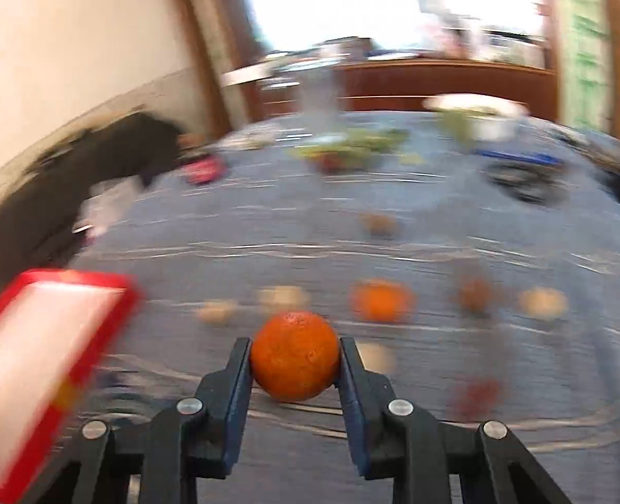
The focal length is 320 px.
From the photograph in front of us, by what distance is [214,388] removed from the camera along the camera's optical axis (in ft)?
0.28

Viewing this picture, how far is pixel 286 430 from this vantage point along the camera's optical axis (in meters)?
0.17

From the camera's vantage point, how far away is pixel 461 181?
0.35 metres

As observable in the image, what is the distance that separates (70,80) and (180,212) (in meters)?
1.26

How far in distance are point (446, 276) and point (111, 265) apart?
0.39 metres

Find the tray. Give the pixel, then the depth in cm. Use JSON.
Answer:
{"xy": [94, 284], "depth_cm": 30.6}

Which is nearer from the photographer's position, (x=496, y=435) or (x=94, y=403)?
(x=496, y=435)

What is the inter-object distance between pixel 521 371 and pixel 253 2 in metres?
1.63

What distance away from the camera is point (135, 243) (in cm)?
39.6

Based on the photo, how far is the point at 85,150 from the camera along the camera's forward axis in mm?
1006

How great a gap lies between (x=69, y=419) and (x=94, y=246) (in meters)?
0.32

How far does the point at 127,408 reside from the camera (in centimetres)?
19.1

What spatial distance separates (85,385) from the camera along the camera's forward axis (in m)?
0.21

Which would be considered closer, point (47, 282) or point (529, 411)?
point (529, 411)

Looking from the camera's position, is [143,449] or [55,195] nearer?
[143,449]

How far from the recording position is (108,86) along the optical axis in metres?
1.15

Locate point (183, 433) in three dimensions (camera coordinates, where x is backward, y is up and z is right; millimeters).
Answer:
(-63, -43, -30)

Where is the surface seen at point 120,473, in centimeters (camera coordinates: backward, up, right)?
(-5.5, -5.5, -4.7)
